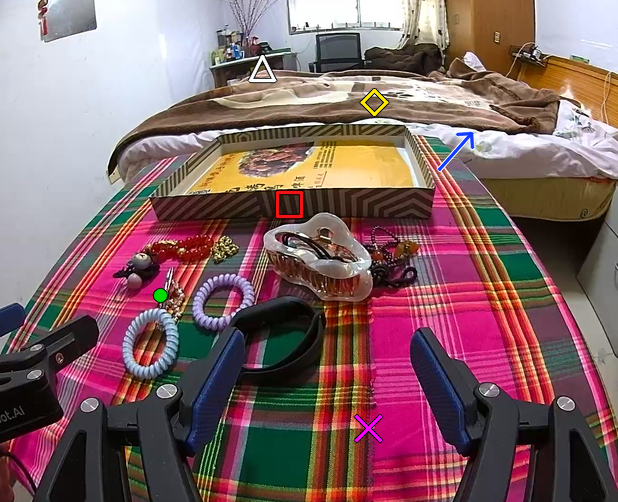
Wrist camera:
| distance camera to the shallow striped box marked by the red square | 28.6 centimeters |
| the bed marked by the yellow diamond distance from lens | 91.8 centimeters |
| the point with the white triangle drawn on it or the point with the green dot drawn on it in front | the point with the green dot drawn on it |
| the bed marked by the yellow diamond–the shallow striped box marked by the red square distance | 83.4 centimeters |
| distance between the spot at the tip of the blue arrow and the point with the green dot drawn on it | 81.4 centimeters |
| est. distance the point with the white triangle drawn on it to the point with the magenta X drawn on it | 290.2 centimeters |
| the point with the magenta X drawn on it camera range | 13.2 centimeters |
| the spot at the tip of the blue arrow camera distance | 66.3 centimeters |
